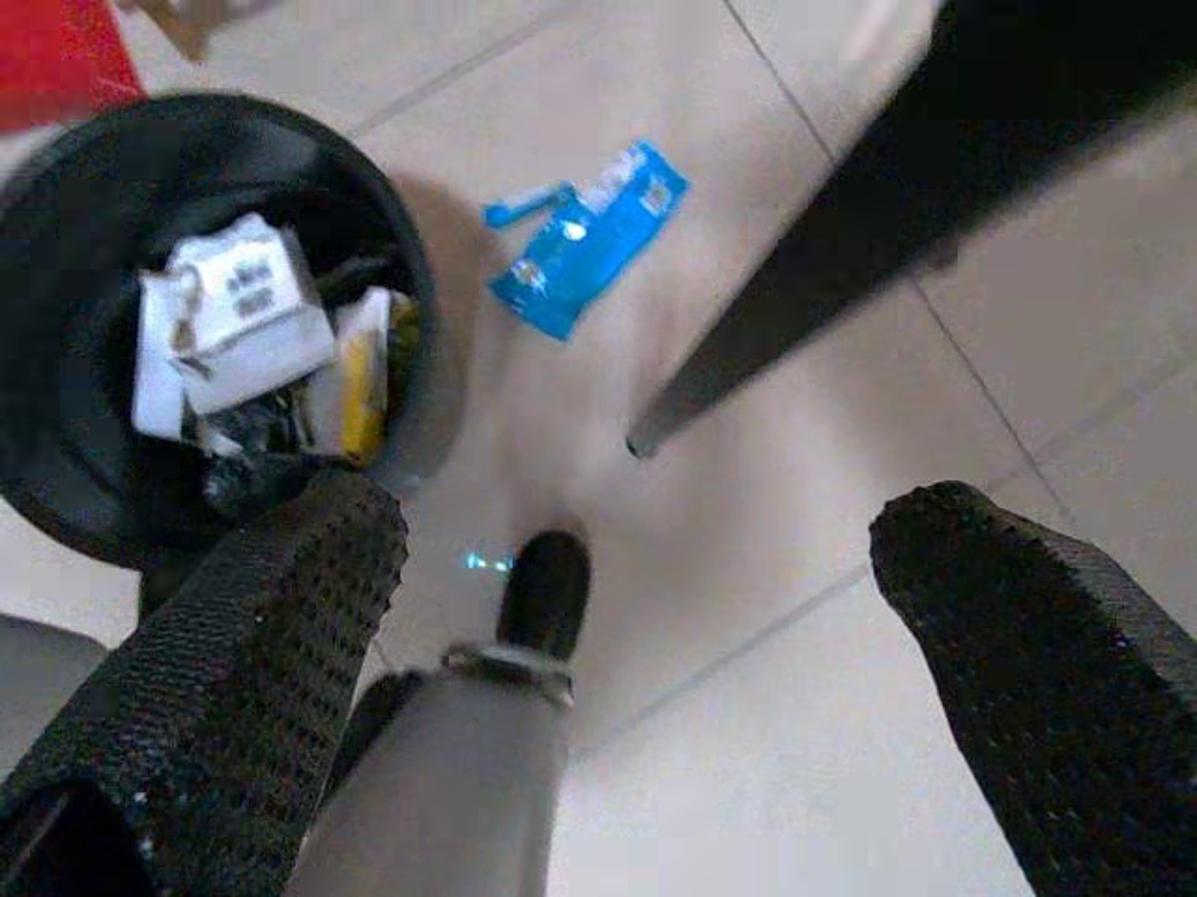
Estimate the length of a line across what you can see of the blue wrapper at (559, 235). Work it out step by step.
True size ≈ 18.1 cm
Endpoints: (502, 301), (644, 140)
Size in the image = sqrt((644 - 502)^2 + (301 - 140)^2) = 215 px
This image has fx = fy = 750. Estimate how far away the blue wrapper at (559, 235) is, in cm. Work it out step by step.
Depth = focal length * true size / size in the image = 750 * 18.1 / 215 = 63.1 cm
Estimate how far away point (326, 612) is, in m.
0.080
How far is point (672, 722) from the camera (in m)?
0.634
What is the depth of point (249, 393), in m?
0.504
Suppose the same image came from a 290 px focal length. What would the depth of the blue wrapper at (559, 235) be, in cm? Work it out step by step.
Depth = focal length * true size / size in the image = 290 * 18.1 / 215 = 24.4 cm
